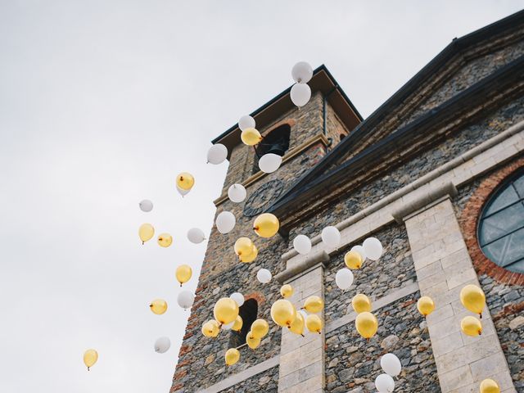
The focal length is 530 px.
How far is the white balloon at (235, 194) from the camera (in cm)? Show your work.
Opposite edges: (237, 183), (237, 203)
Real size ≈ 27.9 cm
Size in the image = 203 - 183 = 20 px
Depth = focal length · real size / size in the image = 530 · 27.9 / 20 = 739.4 cm
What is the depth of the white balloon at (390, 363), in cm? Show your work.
Opposite edges: (391, 353), (391, 376)
Real size ≈ 25.8 cm
Size in the image = 376 - 353 = 23 px
Depth = focal length · real size / size in the image = 530 · 25.8 / 23 = 594.5 cm
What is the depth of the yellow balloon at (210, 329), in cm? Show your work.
Opposite edges: (201, 328), (220, 328)
Real size ≈ 27.1 cm
Size in the image = 220 - 201 = 19 px
Depth = focal length · real size / size in the image = 530 · 27.1 / 19 = 755.9 cm
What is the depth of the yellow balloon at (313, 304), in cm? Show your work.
Opposite edges: (303, 305), (323, 305)
Real size ≈ 25.8 cm
Size in the image = 323 - 303 = 20 px
Depth = focal length · real size / size in the image = 530 · 25.8 / 20 = 683.7 cm
